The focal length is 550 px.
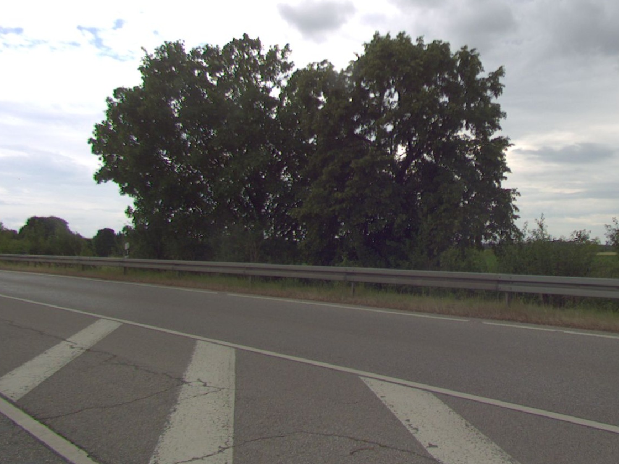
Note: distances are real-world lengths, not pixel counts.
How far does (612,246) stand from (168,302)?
31.7 ft

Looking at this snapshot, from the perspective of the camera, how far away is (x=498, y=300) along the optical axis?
1201 centimetres

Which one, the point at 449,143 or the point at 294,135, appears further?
the point at 294,135

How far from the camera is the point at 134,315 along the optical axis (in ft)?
36.3

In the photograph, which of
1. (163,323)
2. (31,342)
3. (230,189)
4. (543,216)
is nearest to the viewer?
(31,342)

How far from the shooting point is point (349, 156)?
59.4 ft

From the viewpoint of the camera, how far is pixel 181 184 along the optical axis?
22.3 metres

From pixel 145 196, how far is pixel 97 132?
3881 mm

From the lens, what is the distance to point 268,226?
783 inches

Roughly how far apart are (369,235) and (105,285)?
9012 millimetres

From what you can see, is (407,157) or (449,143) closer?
(449,143)

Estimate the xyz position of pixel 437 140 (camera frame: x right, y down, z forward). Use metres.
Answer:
(4.02, -2.80, 16.97)

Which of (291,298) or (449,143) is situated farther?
(449,143)

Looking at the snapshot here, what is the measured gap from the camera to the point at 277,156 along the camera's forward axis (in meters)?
23.8

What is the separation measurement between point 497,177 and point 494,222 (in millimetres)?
1479

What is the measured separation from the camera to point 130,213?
1098 inches

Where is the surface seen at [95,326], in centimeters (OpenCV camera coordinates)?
(-353, 153, 986)

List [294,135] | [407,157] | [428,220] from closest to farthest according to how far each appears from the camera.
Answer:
[428,220] < [407,157] < [294,135]

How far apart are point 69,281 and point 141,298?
823cm

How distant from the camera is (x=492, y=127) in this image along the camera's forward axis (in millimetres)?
19313

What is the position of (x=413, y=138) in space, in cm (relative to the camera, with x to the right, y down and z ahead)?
(357, -313, 1862)

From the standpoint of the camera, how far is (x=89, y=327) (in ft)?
31.7

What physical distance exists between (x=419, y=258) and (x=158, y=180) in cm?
1206
